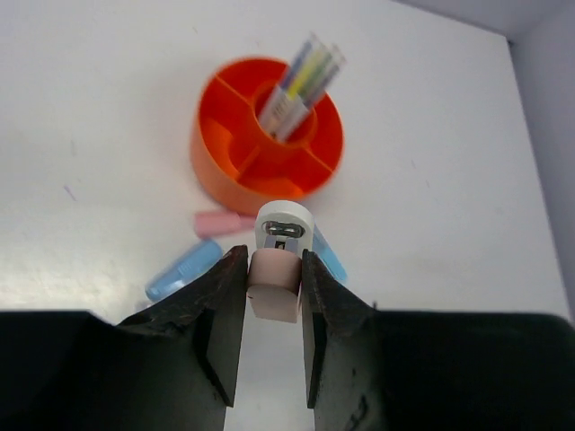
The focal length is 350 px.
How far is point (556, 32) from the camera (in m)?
0.653
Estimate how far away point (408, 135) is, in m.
0.532
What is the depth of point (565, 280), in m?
0.609
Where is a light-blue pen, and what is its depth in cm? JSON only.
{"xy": [202, 256], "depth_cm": 36.2}
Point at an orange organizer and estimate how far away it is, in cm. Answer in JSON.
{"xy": [228, 129], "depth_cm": 35.9}
